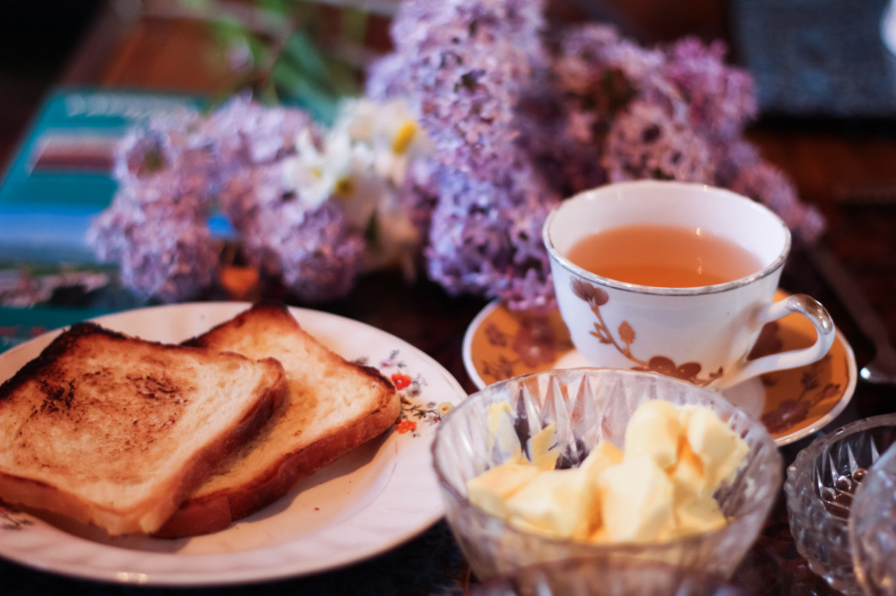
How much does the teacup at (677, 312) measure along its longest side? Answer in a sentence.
The longest visible dimension of the teacup at (677, 312) is 11.0 cm.

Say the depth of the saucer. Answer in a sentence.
The distance between the lens and the saucer is 41.7 cm.

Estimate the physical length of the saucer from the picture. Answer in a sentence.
Measured along its longest side, the saucer is about 15.2 cm.

